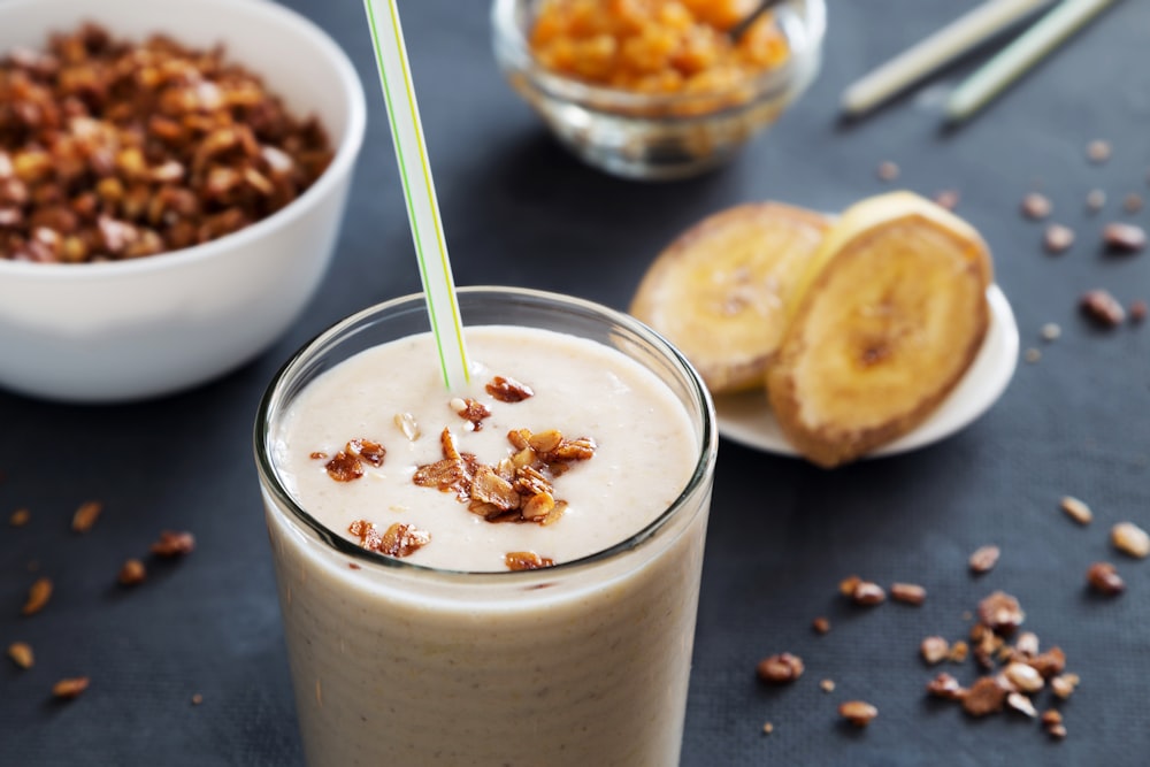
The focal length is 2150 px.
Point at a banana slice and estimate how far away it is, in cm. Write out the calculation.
Location: (880, 326)
Edge pixels: (809, 457), (944, 211)
Size in pixels = √((944 − 809)² + (457 − 211)²) = 281 px
Real size ≈ 6.6 cm
Distance = focal length × real size ÷ size in pixels = 2150 × 6.6 ÷ 281 = 50.5 cm
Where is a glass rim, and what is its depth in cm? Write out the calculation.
Location: (484, 575)
Edge pixels: (257, 451), (715, 427)
Size in pixels = √((715 − 257)² + (451 − 427)²) = 459 px
Real size ≈ 8.0 cm
Distance = focal length × real size ÷ size in pixels = 2150 × 8.0 ÷ 459 = 37.5 cm
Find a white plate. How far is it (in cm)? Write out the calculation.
Location: (943, 421)
Edge pixels: (722, 435), (1017, 363)
Size in pixels = √((1017 − 722)² + (435 − 363)²) = 304 px
Real size ≈ 7.2 cm
Distance = focal length × real size ÷ size in pixels = 2150 × 7.2 ÷ 304 = 50.9 cm
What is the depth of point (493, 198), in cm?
59.8
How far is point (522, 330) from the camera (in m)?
0.405
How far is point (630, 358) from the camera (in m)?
0.397
